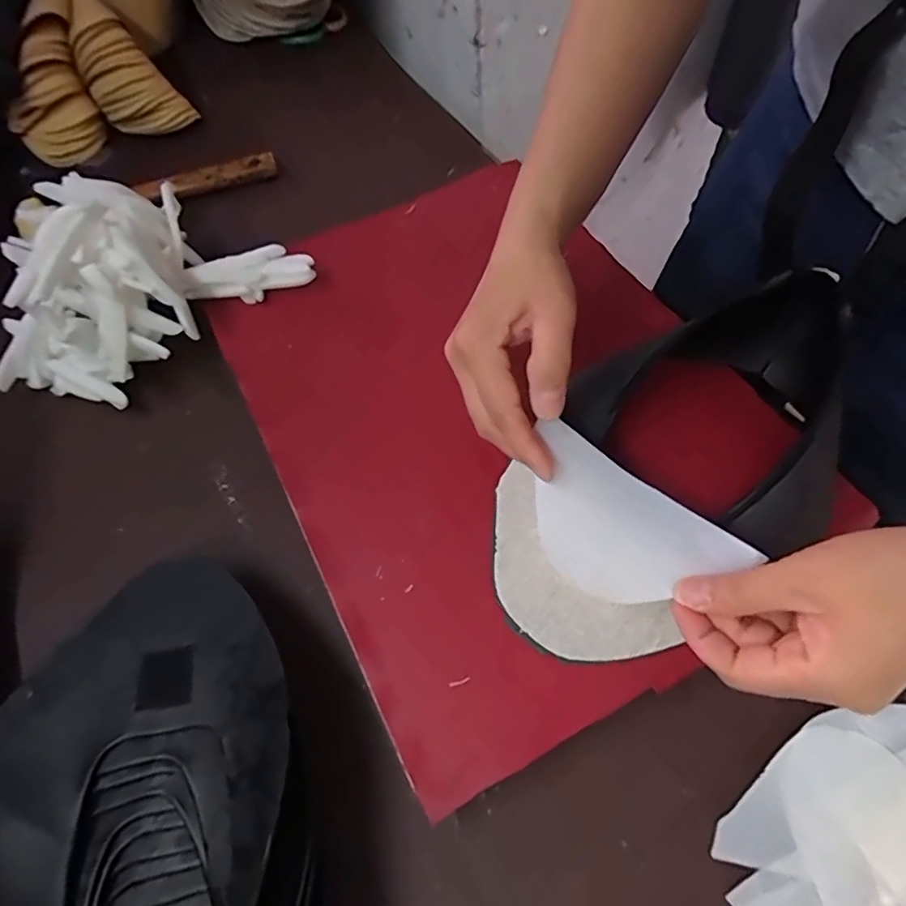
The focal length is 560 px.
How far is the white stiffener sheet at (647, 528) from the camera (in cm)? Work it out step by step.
Edges: (536, 423), (756, 566)
True size ~ 13.3 cm
Size in pixels = sqrt((756 - 536)**2 + (566 - 423)**2) = 262 px
Distance from the camera = focal length * true size / size in pixels = 560 * 13.3 / 262 = 28.4 cm
